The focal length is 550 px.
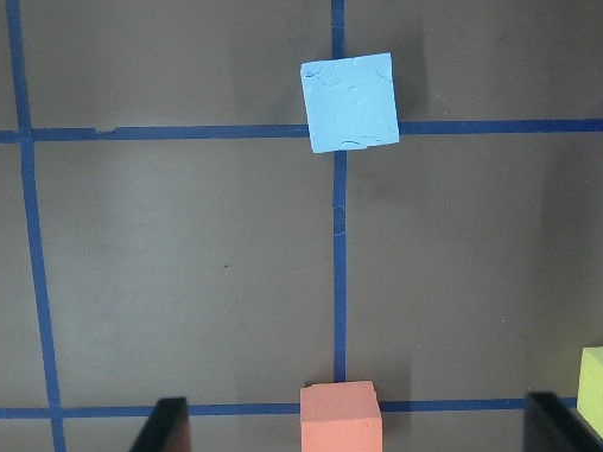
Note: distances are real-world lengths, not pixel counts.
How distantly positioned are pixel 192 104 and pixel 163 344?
201mm

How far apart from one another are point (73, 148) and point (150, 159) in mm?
60

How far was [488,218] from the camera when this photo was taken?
1.456ft

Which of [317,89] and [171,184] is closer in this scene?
[317,89]

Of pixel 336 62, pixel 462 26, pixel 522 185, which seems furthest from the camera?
pixel 522 185

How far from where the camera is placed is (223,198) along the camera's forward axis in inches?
17.39

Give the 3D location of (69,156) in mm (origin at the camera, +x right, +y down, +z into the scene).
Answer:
(-182, -55, 435)

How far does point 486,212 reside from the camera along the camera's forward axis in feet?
1.452

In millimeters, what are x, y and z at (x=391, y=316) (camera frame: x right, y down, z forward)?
(75, 75, 463)

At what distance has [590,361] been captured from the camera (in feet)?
1.497

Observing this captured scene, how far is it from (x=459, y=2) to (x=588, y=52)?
0.107 metres

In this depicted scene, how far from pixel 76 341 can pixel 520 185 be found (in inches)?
15.25

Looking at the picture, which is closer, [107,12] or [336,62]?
[336,62]

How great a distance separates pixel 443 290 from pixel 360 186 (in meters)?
0.112

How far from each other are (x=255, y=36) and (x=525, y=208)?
252mm

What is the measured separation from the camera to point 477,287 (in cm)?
45.7

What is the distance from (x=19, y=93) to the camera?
425mm

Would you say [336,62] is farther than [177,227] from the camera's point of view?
No

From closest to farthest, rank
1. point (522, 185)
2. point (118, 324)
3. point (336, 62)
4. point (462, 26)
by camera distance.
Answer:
1. point (336, 62)
2. point (462, 26)
3. point (522, 185)
4. point (118, 324)

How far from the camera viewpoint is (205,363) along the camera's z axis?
0.474 m

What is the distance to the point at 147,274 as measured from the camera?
45.7 cm

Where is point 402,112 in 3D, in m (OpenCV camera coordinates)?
(0.079, -0.089, 0.426)

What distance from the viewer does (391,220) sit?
44.5cm
